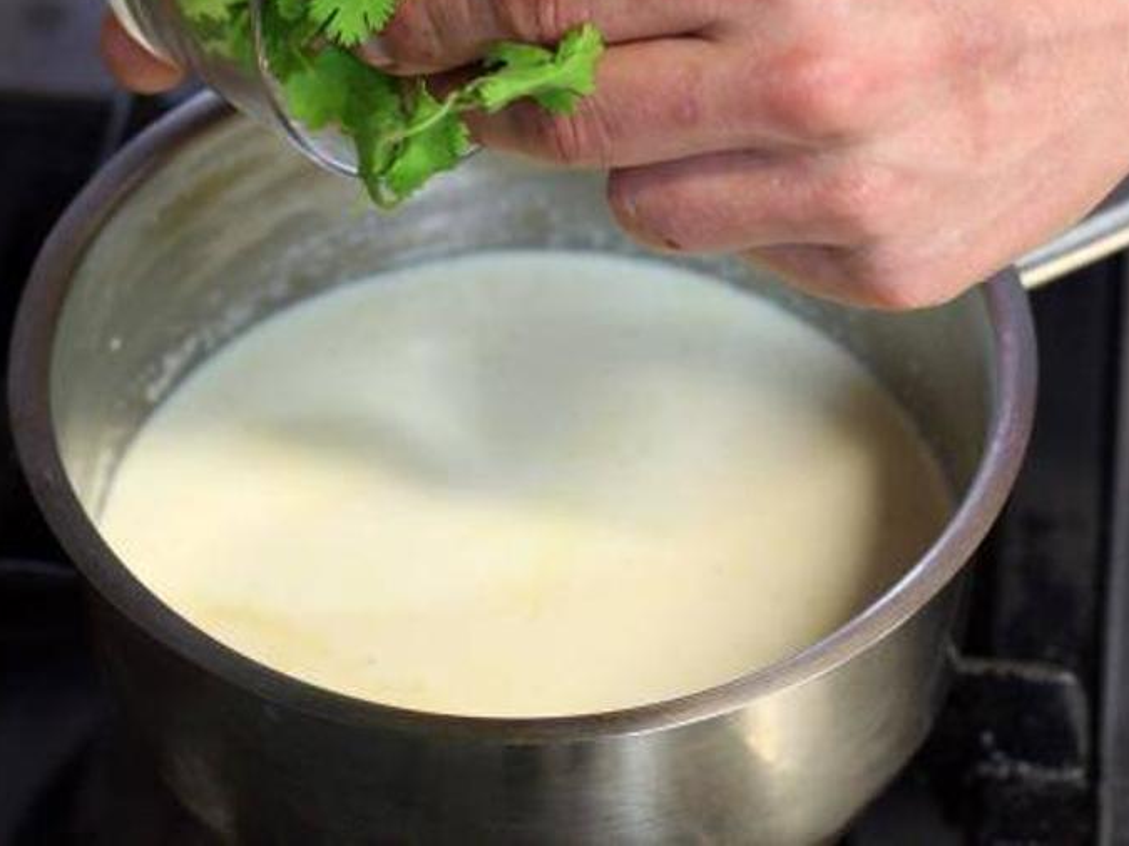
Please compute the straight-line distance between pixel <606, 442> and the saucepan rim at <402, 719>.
154 mm

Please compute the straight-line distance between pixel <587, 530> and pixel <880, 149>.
127 mm

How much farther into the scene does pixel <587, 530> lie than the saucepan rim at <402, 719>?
120 mm

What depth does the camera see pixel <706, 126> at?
739 mm

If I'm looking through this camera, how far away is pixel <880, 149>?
739 mm

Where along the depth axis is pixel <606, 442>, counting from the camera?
856 mm

